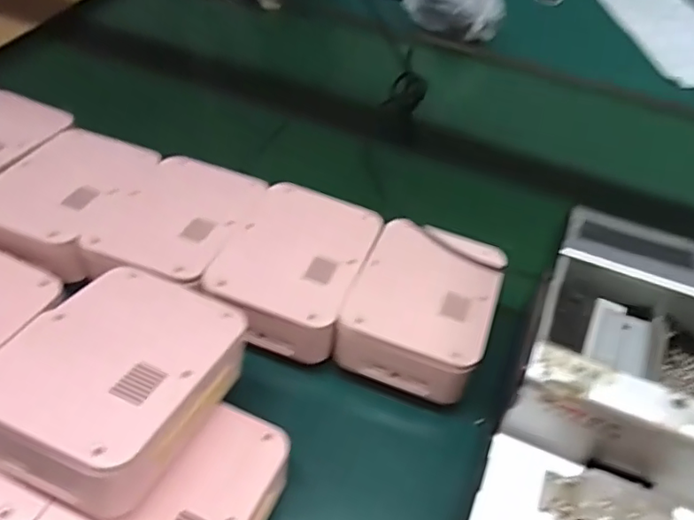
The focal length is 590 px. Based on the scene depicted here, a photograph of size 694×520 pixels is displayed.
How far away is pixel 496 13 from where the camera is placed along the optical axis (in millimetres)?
727

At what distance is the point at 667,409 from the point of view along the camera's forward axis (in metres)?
0.265

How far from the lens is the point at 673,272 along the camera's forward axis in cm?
31.3

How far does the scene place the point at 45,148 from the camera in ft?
1.670

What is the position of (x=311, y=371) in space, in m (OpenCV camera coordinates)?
(-0.026, 0.082, 0.433)

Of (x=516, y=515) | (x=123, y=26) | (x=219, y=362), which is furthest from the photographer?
(x=123, y=26)

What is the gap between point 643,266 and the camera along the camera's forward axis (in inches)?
12.44

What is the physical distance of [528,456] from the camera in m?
0.316

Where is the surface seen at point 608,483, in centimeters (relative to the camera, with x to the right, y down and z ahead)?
(13.0, 11.1, 28.6)

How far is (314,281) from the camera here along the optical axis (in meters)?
0.422

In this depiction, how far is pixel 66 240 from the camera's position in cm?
43.4

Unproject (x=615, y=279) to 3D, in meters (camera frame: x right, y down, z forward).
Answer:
(0.149, 0.011, 0.318)

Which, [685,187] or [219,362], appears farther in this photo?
[685,187]

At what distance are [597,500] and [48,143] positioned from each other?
492 millimetres

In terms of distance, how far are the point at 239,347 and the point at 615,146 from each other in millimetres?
486

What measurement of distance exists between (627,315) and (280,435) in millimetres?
216

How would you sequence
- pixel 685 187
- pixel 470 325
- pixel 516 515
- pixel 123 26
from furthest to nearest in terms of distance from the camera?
pixel 123 26
pixel 685 187
pixel 470 325
pixel 516 515

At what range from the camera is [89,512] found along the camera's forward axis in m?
0.292

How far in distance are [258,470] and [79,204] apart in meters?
0.255

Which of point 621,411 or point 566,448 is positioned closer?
point 621,411

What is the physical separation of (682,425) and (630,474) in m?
0.063

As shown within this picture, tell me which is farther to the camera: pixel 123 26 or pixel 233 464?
pixel 123 26

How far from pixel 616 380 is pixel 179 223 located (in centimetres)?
32.2
